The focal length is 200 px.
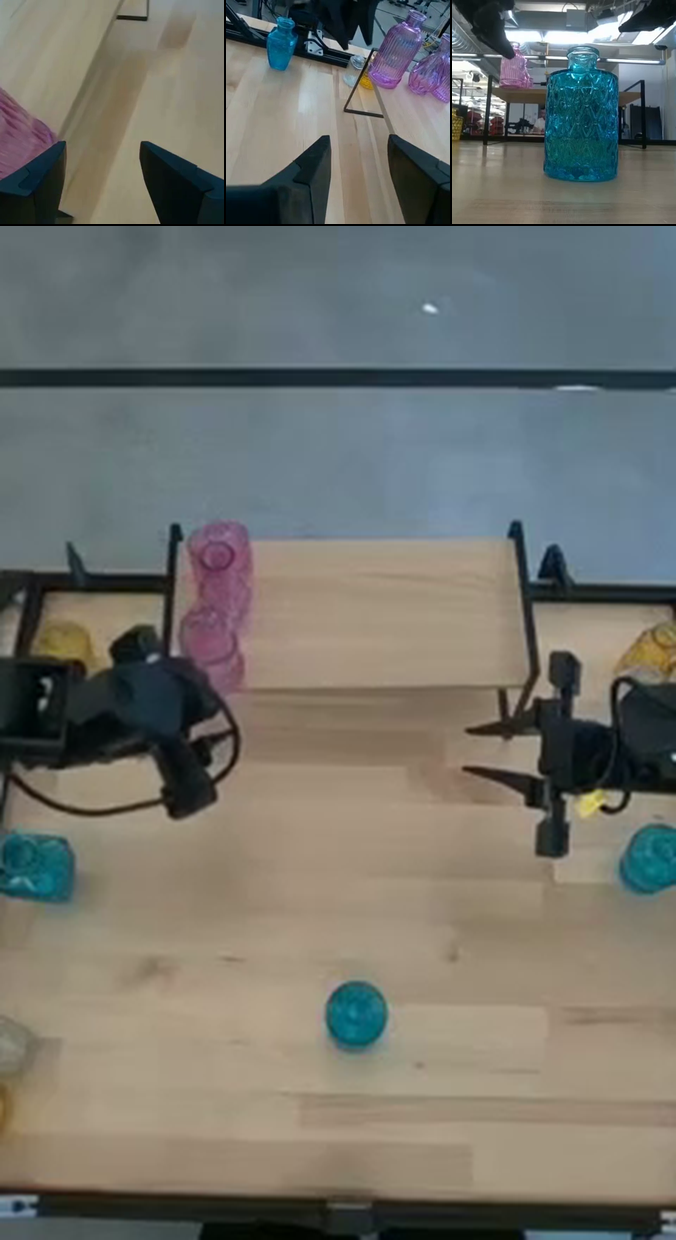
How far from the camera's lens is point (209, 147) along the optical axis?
29.8cm

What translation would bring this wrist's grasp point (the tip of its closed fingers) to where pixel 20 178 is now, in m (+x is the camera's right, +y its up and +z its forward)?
(-0.024, -0.001, -0.049)

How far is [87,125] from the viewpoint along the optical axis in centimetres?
33.4

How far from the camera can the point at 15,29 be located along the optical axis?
0.250 metres

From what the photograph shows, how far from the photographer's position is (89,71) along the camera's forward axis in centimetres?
20.6

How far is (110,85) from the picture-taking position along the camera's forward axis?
0.363 metres

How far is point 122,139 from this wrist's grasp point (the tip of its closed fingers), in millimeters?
210

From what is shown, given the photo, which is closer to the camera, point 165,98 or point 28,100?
point 28,100

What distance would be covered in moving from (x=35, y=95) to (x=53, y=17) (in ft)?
0.375

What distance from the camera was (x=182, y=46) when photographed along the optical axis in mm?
380

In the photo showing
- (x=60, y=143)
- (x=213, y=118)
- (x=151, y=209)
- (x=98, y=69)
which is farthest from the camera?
(x=98, y=69)

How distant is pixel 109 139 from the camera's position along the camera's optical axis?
319mm

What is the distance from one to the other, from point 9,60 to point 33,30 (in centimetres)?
5.0

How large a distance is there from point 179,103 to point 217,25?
0.568ft

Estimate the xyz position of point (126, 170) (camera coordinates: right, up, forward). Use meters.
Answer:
(0.020, -0.084, 0.296)

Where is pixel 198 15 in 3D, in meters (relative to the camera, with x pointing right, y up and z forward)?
(0.160, 0.182, 0.406)

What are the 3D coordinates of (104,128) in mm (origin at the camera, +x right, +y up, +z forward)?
(-14, -27, 329)

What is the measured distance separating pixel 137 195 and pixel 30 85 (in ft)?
0.657

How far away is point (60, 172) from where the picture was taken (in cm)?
8.5

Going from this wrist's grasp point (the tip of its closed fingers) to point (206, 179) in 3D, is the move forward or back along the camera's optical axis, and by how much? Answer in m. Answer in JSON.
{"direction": "back", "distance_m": 0.040}

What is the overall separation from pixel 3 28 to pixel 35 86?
11.9 centimetres

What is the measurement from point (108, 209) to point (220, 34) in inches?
13.65

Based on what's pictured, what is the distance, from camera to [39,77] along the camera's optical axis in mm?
209

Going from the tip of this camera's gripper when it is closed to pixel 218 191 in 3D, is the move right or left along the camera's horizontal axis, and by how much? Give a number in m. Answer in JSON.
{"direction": "right", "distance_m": 0.036}

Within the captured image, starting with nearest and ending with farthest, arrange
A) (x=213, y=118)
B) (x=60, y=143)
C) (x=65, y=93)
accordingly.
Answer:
(x=60, y=143) < (x=65, y=93) < (x=213, y=118)

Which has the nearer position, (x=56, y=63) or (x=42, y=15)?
(x=56, y=63)

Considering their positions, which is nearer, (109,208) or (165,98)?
(109,208)
